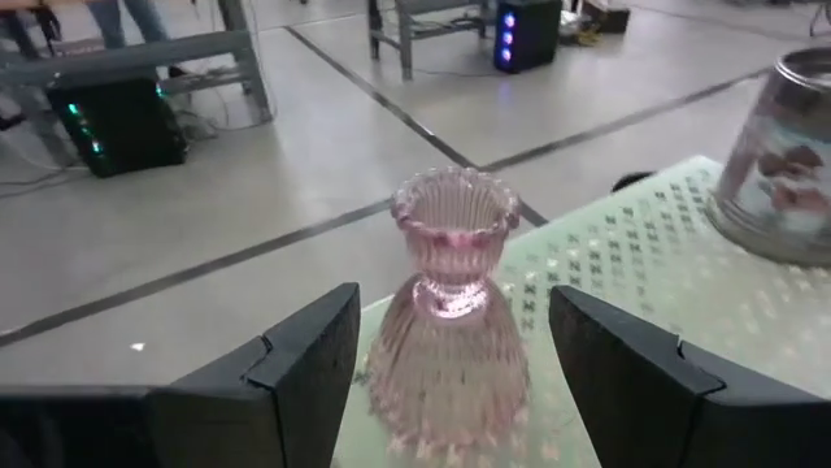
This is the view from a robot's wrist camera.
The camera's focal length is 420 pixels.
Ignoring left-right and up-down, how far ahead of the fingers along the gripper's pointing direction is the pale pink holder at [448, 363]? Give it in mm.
Looks like 26 millimeters.
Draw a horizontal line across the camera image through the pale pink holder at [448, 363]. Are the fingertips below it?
No.
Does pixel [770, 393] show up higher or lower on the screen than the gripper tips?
In the photo, pixel [770, 393] appears lower than the gripper tips.
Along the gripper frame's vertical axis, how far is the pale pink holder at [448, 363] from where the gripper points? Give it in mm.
You'd move 35 millimeters down.
